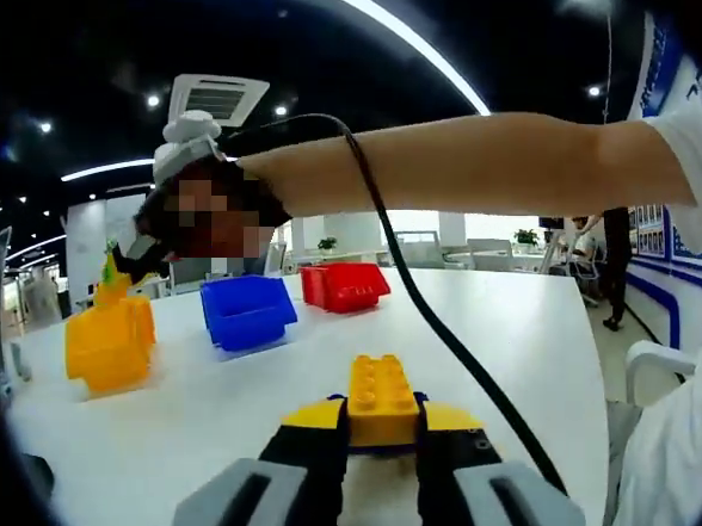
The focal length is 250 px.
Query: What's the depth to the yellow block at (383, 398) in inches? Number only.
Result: 4.1
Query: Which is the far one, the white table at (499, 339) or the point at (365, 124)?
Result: point at (365, 124)
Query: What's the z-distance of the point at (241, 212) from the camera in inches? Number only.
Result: 7.2
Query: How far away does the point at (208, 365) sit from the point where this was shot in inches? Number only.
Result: 9.2
